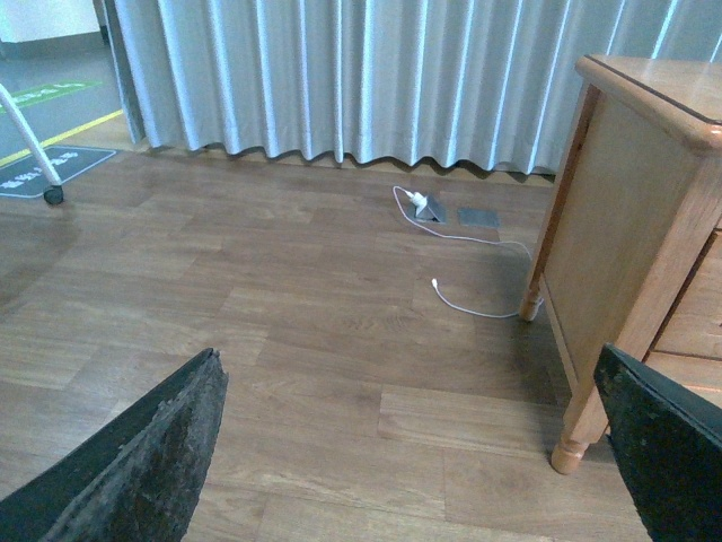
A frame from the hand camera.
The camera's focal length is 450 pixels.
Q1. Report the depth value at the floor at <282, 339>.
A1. From the viewpoint of this photo, the floor at <282, 339> is 92.7 cm away.

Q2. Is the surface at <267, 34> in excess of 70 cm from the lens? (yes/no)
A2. yes

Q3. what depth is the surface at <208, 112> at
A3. The surface at <208, 112> is at a depth of 167.2 cm.

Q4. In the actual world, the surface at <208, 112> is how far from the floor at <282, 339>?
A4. The real-world distance between the surface at <208, 112> and the floor at <282, 339> is approximately 112.9 cm.

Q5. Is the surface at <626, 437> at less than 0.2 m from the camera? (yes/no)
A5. yes

